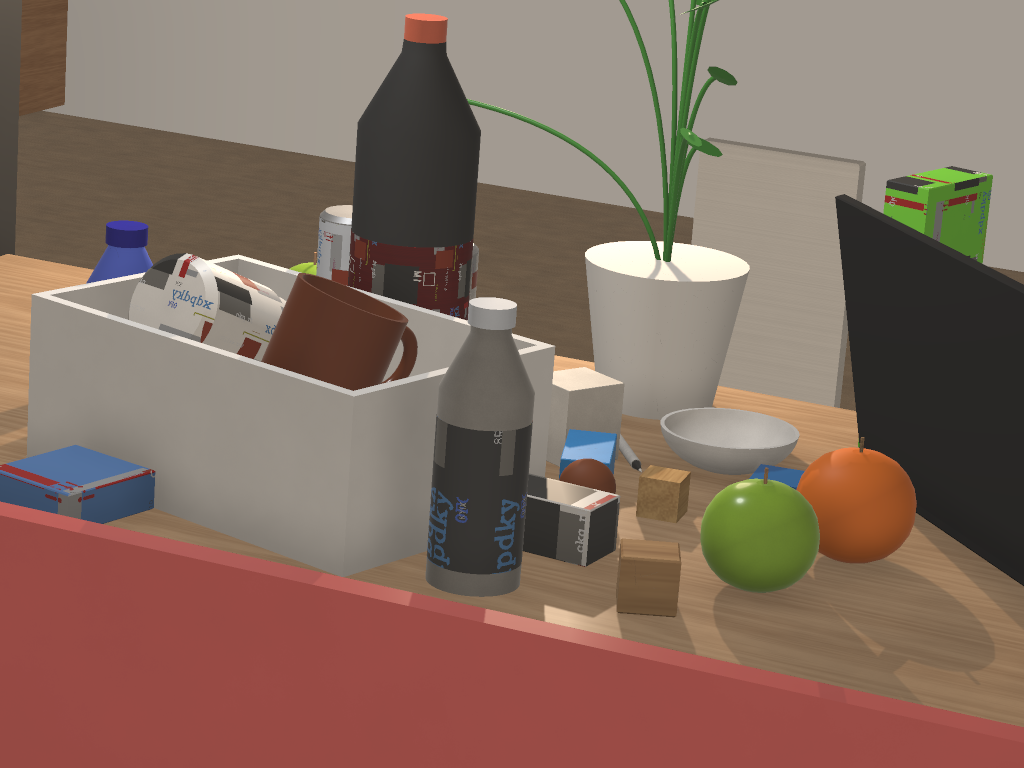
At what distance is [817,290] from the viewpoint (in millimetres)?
5320

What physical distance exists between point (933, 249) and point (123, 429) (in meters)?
0.554

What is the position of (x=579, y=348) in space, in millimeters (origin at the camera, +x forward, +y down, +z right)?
(5786, -68, 129)

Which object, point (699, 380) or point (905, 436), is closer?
point (905, 436)

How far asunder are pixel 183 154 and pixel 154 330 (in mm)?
5258

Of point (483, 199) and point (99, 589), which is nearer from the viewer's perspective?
point (99, 589)

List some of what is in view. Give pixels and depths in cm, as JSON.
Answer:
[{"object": "box", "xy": [569, 521], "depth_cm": 197.5}, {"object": "mug", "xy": [339, 335], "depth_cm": 196.8}]

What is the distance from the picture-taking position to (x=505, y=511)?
1.898m

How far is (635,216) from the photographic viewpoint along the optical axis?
692.3cm

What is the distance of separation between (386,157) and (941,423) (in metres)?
0.427

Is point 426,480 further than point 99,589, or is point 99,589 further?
point 426,480

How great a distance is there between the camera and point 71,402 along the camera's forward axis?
2.064 metres

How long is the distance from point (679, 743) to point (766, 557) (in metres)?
0.382

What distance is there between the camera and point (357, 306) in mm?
2041

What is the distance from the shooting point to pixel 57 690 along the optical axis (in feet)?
5.571

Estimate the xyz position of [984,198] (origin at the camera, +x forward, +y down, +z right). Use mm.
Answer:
(2270, -139, 354)

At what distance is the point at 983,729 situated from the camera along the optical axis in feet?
4.880

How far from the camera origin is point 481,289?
20.241 ft
